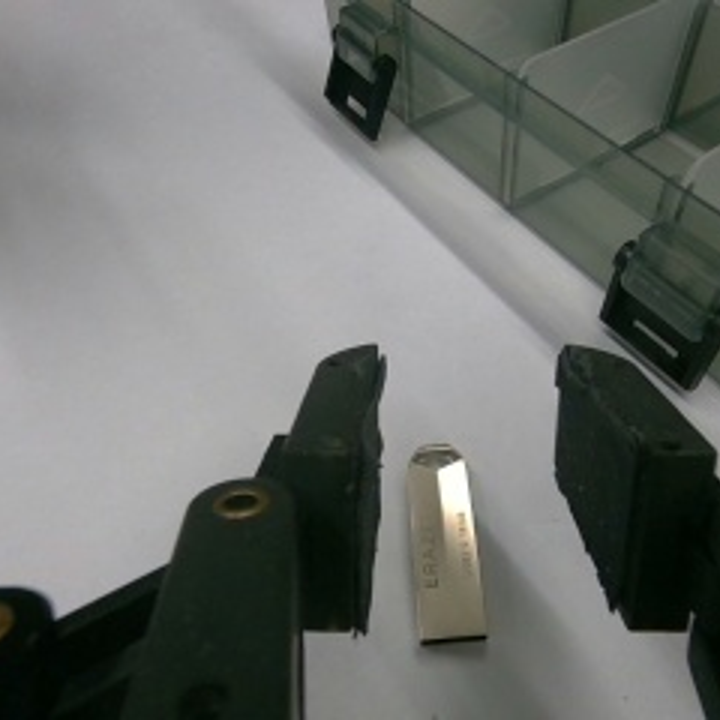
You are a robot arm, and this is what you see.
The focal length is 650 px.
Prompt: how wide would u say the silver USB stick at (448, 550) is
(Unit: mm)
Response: 13 mm or so.

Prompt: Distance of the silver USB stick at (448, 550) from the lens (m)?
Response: It's about 0.123 m away.

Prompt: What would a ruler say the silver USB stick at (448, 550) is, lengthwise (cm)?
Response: Roughly 3.8 cm at its longest.

